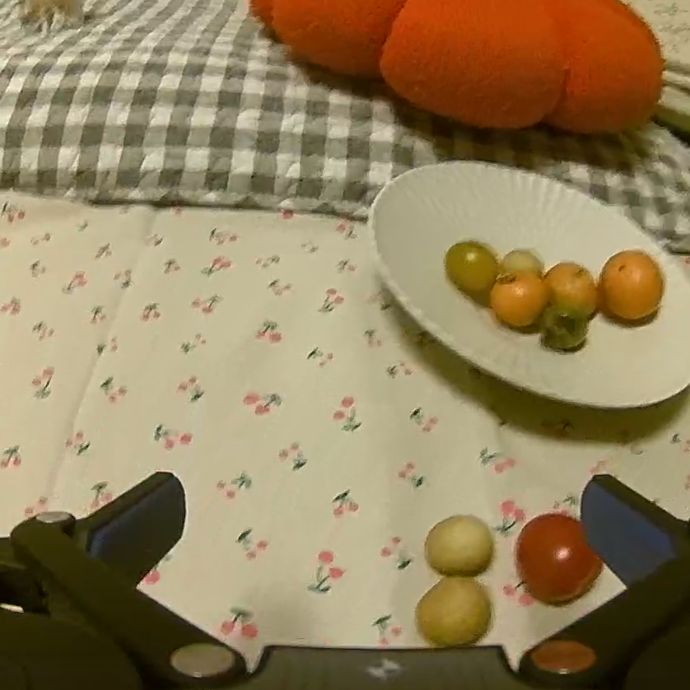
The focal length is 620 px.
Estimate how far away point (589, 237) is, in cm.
39.5
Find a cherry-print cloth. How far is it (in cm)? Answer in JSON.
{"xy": [30, 356], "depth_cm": 27.4}
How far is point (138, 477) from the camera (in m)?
0.241
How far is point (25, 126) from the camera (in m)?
0.353
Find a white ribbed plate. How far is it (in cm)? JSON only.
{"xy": [433, 207], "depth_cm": 37.6}
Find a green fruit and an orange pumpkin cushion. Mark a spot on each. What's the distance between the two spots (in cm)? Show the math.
Green fruit: at (470, 263), depth ≈ 33.4 cm
Orange pumpkin cushion: at (483, 47), depth ≈ 36.1 cm
Difference in the image plane ≈ 14.6 cm
Depth difference = 36.1 - 33.4 = 2.7 cm
Distance = √(difference in the image plane² + depth difference²) = √(14.6² + 2.7²) = 14.8 cm
